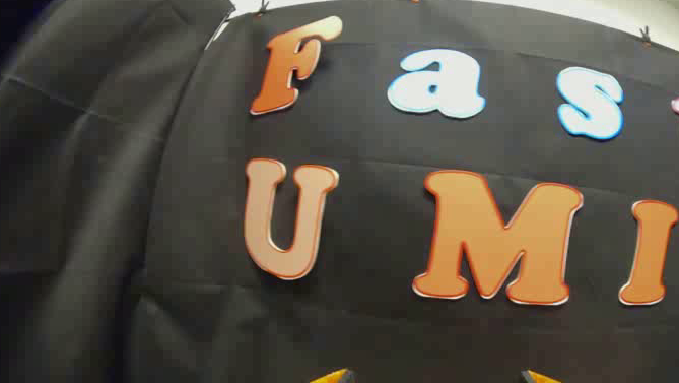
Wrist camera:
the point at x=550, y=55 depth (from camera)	30.3 inches.
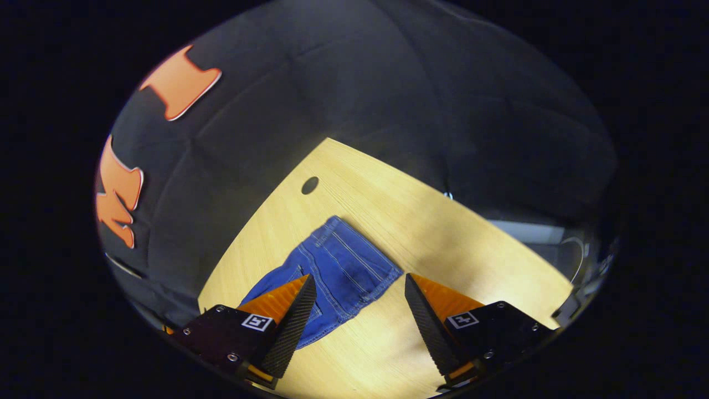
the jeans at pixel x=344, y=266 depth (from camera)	10.4 inches.
